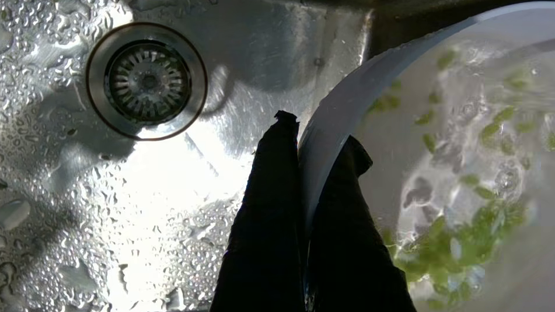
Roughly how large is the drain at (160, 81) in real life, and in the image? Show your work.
Real size ≈ 11.9 cm
Edges: (87, 81), (206, 81)
Size in pixels = 206 - 87 = 119 px
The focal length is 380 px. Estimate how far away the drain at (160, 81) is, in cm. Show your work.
Depth = focal length · real size / size in pixels = 380 · 11.9 / 119 = 38.0 cm
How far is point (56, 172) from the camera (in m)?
0.389
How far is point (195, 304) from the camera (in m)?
0.468
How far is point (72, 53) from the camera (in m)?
0.365
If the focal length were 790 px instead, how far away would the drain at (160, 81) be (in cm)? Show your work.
Depth = focal length · real size / size in pixels = 790 · 11.9 / 119 = 79.0 cm
